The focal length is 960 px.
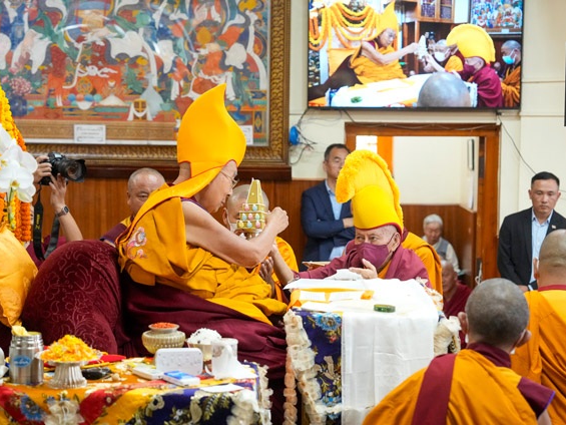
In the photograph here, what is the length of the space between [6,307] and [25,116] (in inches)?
180

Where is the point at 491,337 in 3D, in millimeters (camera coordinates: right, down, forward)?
(625, 374, 2867)

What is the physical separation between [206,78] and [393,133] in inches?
66.4

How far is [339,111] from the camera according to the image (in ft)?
27.0

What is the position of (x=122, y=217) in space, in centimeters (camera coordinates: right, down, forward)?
(-139, 4, 828)

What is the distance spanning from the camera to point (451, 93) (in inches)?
322

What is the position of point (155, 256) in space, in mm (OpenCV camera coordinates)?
(-537, 184, 4032)

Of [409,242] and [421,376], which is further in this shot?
[409,242]

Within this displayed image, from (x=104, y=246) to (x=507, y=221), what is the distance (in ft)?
13.8

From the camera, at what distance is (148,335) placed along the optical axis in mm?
3436

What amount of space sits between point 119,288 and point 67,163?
3.83ft

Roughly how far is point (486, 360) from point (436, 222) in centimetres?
687

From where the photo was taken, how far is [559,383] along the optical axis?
352 centimetres

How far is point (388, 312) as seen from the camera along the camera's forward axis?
12.5 feet

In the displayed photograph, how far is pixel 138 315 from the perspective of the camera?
4.16 meters

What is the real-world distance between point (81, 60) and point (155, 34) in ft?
2.20

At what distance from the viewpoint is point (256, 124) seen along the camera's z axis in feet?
26.9

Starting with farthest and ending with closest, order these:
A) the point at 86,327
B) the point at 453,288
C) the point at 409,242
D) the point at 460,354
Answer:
the point at 453,288
the point at 409,242
the point at 86,327
the point at 460,354

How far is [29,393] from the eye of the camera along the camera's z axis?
3057mm

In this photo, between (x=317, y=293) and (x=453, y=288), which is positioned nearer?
(x=317, y=293)

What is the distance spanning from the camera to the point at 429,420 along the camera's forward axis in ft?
9.11

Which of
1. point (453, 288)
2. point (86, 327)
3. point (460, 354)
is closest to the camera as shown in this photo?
point (460, 354)

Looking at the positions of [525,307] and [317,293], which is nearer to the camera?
[525,307]
